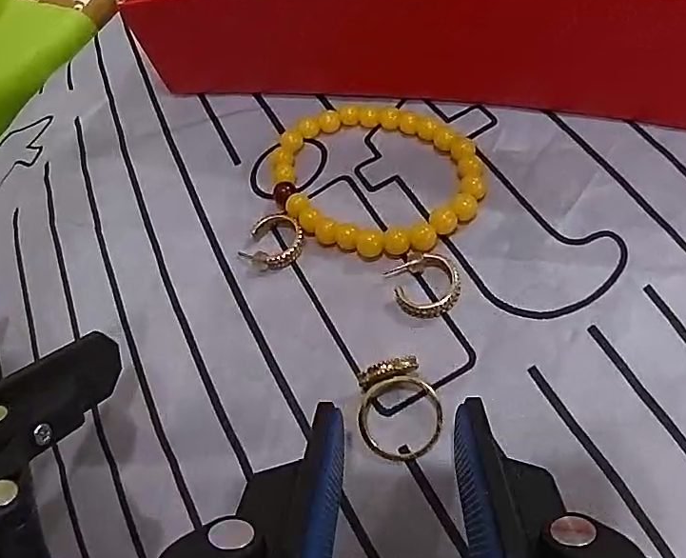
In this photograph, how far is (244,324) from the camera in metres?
0.17

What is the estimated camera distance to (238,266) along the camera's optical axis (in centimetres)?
18.0

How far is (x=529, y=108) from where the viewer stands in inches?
7.07

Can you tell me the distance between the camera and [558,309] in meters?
0.14

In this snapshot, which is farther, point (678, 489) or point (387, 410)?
point (387, 410)

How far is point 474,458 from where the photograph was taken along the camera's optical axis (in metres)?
0.10

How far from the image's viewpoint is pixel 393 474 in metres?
0.14

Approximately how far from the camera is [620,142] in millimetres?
165

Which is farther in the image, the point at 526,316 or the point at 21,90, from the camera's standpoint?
the point at 21,90

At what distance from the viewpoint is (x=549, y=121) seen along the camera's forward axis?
0.18 metres

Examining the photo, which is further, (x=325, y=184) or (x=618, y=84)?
(x=325, y=184)

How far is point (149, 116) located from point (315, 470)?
7.32 inches

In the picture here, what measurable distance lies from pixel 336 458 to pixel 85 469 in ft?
0.31

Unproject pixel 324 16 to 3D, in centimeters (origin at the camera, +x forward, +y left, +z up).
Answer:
(17.4, 0.7, 8.3)

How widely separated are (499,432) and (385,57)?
121 mm

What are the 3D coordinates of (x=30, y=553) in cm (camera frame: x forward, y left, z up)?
(9.1, 6.0, -5.1)

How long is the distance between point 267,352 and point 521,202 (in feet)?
0.27

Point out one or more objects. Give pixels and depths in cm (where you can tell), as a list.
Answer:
- shallow red tray [489, 66]: 16.9 cm
- gold ring [399, 423]
- yellow bead bracelet [384, 185]
